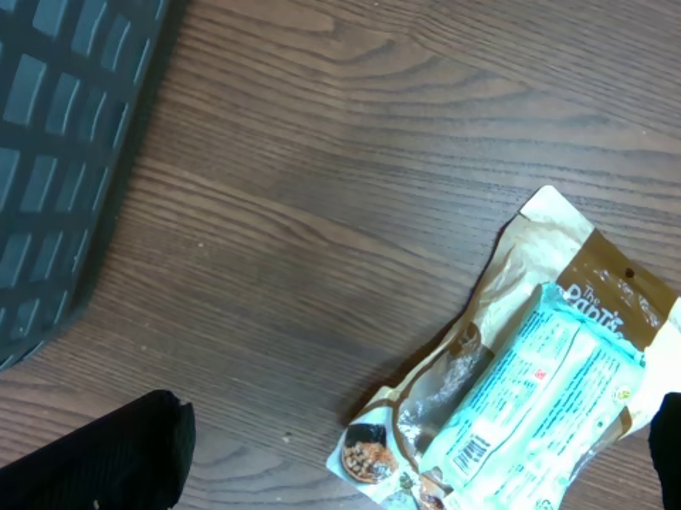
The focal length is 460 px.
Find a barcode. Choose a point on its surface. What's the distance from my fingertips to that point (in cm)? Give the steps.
Where the fingertips would meet: at (401, 419), depth ≈ 9.5 cm
Barcode: at (471, 454), depth ≈ 25.5 cm
Ahead = object depth − fingertip depth = 25.5 − 9.5 = 16.0 cm
Right of the fingertips ≈ 3.7 cm
Down from the fingertips ≈ 7.6 cm
Total distance = √(ahead² + right² + down²) = √(16.0² + 3.7² + 7.6²) = 18.1 cm
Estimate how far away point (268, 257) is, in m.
0.30
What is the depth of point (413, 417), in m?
0.27
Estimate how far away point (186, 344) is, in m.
0.30
